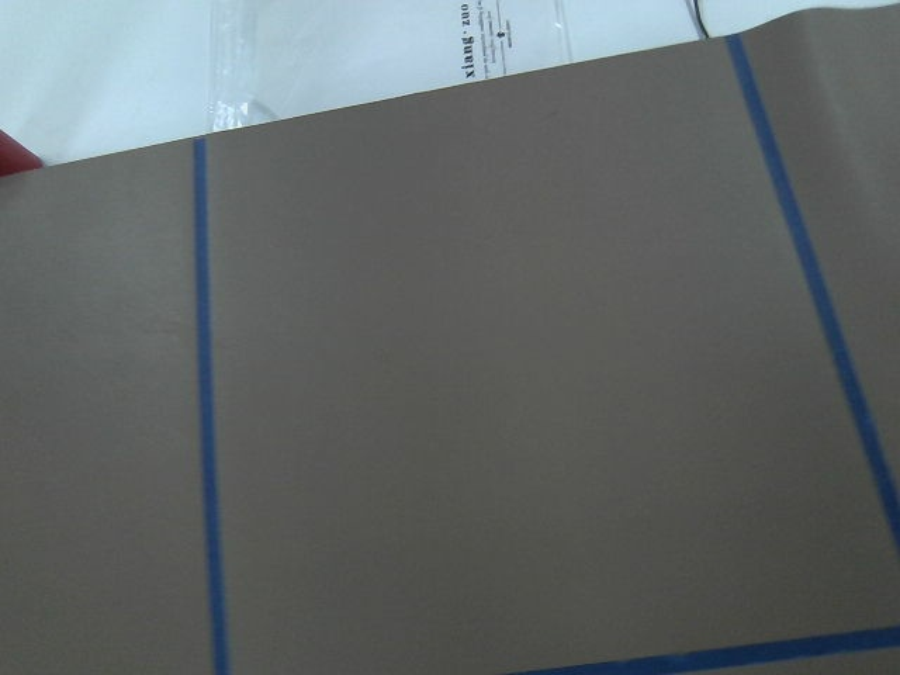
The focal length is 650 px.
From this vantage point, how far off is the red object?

0.600 m

